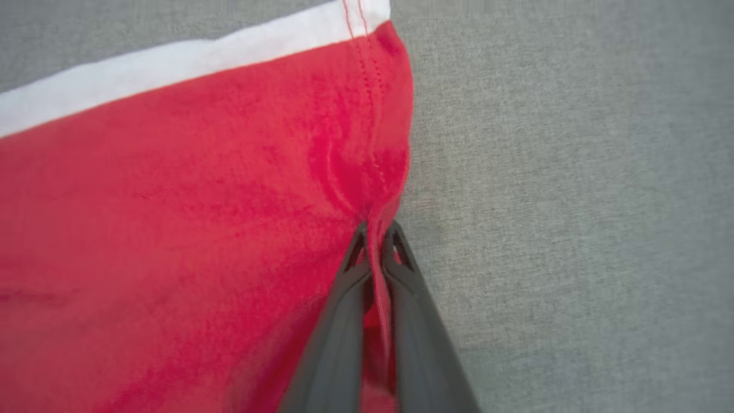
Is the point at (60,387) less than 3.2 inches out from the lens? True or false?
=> false
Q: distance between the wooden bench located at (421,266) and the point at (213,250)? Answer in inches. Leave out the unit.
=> not found
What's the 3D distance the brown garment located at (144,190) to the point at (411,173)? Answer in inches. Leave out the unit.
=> no brown garment visible
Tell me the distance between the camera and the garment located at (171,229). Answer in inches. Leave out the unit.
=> 4.5
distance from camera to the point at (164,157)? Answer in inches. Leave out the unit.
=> 4.6
